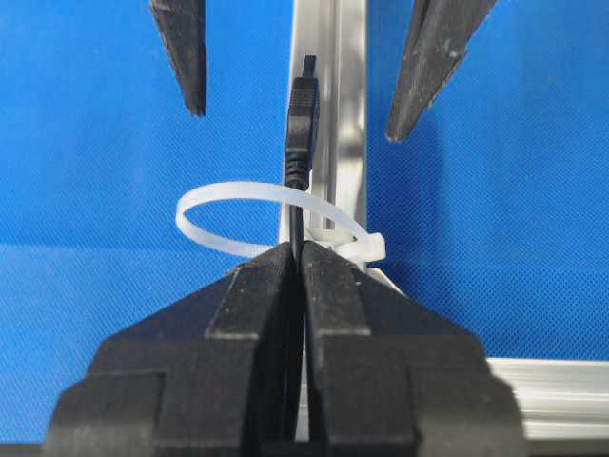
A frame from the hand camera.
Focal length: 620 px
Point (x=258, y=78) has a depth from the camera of 27.2 cm.
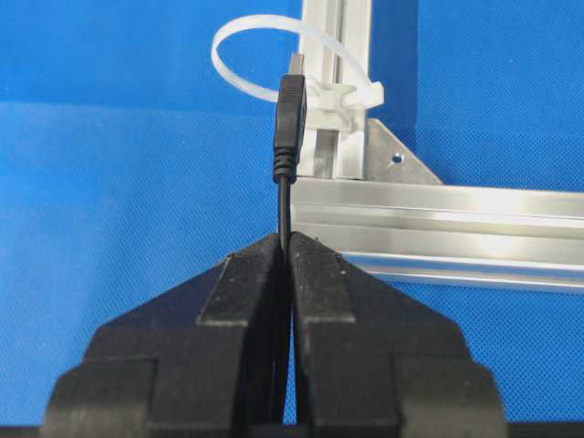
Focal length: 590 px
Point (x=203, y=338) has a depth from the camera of 7.7 cm.
